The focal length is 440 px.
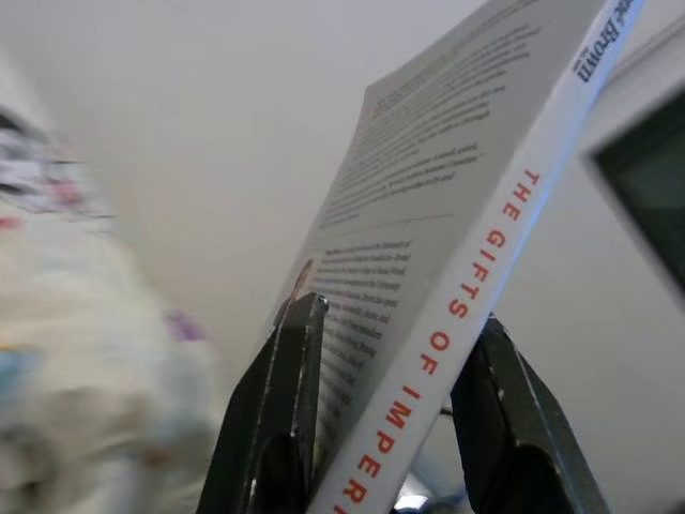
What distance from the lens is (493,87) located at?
0.370ft

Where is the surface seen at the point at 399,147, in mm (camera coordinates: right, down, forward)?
(19, -39, 158)

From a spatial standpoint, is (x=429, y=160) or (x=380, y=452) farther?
(x=429, y=160)

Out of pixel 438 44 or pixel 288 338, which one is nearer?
pixel 288 338

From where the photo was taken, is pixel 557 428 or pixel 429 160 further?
pixel 429 160

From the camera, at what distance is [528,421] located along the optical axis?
66 millimetres

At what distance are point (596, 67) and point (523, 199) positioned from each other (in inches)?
1.19

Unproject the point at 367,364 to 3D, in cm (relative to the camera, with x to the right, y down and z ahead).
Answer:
(0.4, 2.1, 8.4)

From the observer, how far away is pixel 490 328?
8.0 centimetres

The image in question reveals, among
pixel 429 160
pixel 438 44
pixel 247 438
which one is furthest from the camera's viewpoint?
pixel 438 44

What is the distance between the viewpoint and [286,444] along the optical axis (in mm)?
64

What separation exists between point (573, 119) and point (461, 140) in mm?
35

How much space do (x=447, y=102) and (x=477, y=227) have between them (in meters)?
0.076

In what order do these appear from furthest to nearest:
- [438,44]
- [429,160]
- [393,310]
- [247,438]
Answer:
[438,44]
[429,160]
[393,310]
[247,438]

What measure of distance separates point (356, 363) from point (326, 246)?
9.5cm

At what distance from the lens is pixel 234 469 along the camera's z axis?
0.061 m

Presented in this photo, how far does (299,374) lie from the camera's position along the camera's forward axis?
7.1 cm

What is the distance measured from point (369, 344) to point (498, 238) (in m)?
0.033

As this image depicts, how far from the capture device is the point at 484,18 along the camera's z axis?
15.2 centimetres

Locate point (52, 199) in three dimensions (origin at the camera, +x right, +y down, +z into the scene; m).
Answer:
(-0.307, -0.059, 0.454)

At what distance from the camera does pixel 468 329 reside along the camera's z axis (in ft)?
0.241

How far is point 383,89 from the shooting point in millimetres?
243
